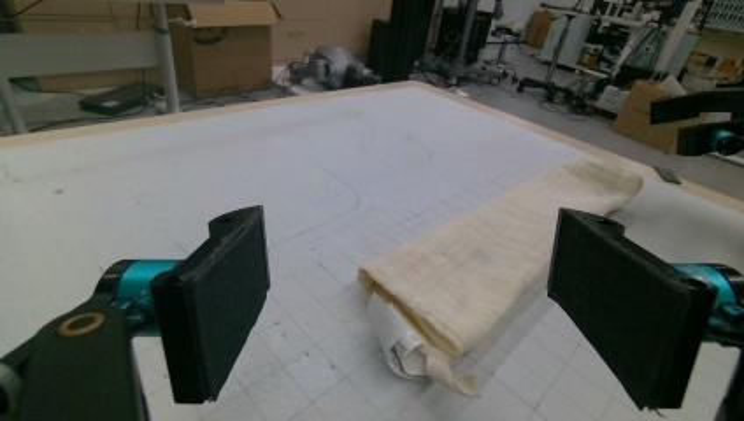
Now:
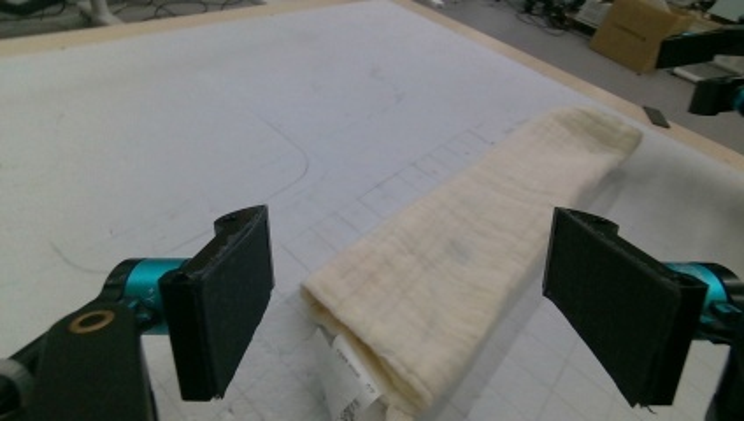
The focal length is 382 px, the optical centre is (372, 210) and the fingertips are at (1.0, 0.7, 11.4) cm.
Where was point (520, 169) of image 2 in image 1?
[533, 203]
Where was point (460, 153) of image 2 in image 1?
[483, 195]
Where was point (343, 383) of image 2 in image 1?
[391, 332]
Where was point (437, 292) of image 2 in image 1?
[465, 282]
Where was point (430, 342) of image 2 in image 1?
[460, 315]
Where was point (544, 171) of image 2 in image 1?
[555, 205]
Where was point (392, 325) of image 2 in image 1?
[429, 299]
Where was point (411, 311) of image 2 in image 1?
[444, 294]
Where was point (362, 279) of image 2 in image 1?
[405, 267]
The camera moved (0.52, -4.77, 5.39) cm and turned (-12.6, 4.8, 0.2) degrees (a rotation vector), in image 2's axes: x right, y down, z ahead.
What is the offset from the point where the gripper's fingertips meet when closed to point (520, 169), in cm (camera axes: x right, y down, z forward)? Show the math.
In image 1: (533, 203)
Lens distortion: small
Corrected for the turn = (533, 203) rotated by (12.6, -4.8, -0.2) degrees = (500, 118)
Parallax in y = 118 - 169 = -51 px
Pixels from centre = 118 - 210 = -92 px
Depth = (focal length × move down - pixels from centre × move ahead) / parallax = (382 × (-4.77) - (-92) × 5.39) / (-51) = (-1822.14 - (-495.88)) / (-51) = -1326.26 / (-51) = 26.0 cm
Right of the camera = (x - centre x) × depth / focal length = (520 - 372) × 26.0 / 382 = 10.1 cm
Down from the camera = (y - centre y) × depth / focal length = (169 - 210) × 26.0 / 382 = -2.8 cm
From the fingertips = (right, down, depth) - fingertips = (10.1, -2.8, 26.0) - (1.0, 0.7, 11.4) = (9.1, -3.5, 14.6) cm
If I closed now, would that point be between the fingertips? no
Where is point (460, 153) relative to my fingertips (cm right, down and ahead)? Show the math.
In image 1: (483, 195)
Lens distortion: small
Corrected for the turn = (483, 195) rotated by (12.6, -4.8, -0.2) degrees = (452, 110)
Parallax in y = 110 - 153 = -43 px
Pixels from centre = 110 - 210 = -100 px
Depth = (focal length × move down - pixels from centre × move ahead) / parallax = (382 × (-4.77) - (-100) × 5.39) / (-43) = (-1822.14 - (-539)) / (-43) = -1283.14 / (-43) = 29.8 cm
Right of the camera = (x - centre x) × depth / focal length = (460 - 372) × 29.8 / 382 = 6.9 cm
Down from the camera = (y - centre y) × depth / focal length = (153 - 210) × 29.8 / 382 = -4.4 cm
From the fingertips = (right, down, depth) - fingertips = (6.9, -4.4, 29.8) - (1.0, 0.7, 11.4) = (5.9, -5.1, 18.4) cm
If I closed now, would that point be between the fingertips? no
